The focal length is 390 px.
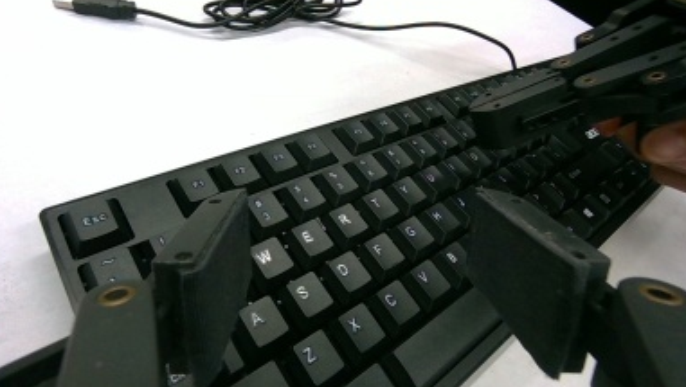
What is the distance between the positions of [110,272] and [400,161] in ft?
0.439

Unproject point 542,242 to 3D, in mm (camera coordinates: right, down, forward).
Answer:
(39, 9, 77)

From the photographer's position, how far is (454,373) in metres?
0.143

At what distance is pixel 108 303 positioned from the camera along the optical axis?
0.210 feet

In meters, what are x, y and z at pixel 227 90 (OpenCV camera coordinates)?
(-0.068, -0.061, 0.229)

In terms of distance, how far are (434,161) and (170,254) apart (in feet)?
0.537

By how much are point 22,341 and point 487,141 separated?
0.198 meters

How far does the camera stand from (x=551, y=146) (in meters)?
0.250

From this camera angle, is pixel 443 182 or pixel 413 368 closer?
pixel 413 368

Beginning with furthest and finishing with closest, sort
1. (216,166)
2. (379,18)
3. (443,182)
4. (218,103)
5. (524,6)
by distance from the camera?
(524,6) → (379,18) → (218,103) → (443,182) → (216,166)

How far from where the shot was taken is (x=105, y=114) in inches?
7.52

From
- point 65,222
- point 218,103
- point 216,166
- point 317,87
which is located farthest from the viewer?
point 317,87

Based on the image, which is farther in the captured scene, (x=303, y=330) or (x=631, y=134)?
(x=631, y=134)

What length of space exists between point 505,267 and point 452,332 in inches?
2.77

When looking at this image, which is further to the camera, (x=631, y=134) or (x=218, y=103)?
(x=218, y=103)

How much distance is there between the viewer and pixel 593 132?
28.6 centimetres

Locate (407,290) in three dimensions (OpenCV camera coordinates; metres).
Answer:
(0.026, 0.039, 0.158)

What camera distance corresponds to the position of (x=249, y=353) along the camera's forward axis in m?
0.124

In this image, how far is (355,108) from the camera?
0.829 feet

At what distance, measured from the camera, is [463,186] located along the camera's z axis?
8.12 inches

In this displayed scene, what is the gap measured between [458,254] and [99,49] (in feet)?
0.741

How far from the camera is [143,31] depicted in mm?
243

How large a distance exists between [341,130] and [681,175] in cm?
17.4
